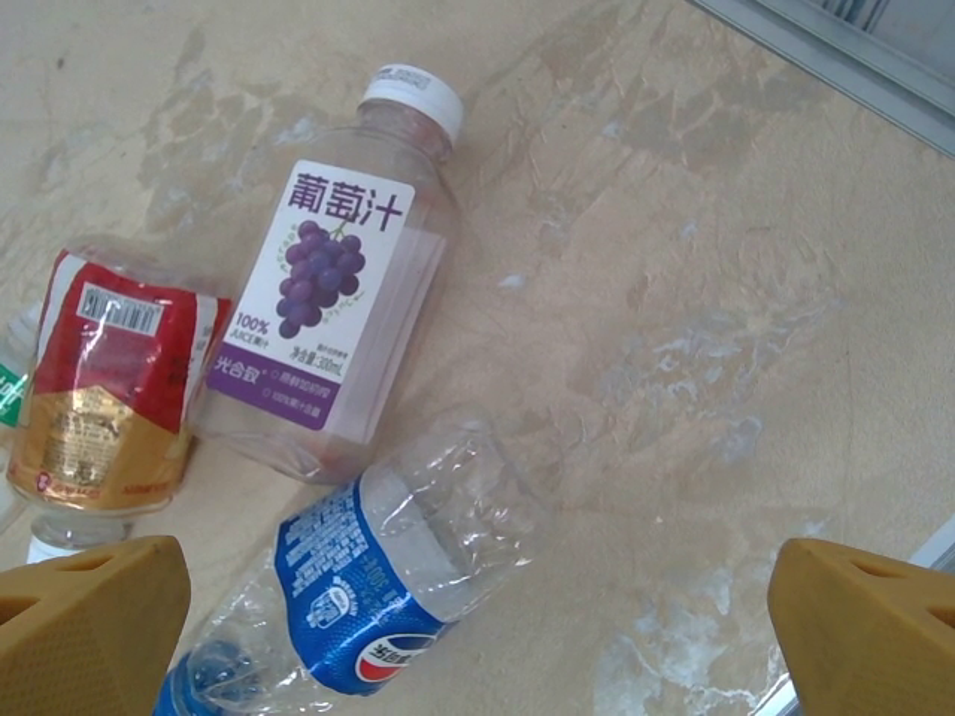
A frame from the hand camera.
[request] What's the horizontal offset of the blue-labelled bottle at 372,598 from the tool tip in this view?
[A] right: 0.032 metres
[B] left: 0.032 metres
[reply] [B] left: 0.032 metres
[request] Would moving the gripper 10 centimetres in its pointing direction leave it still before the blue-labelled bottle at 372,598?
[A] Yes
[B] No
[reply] [B] No
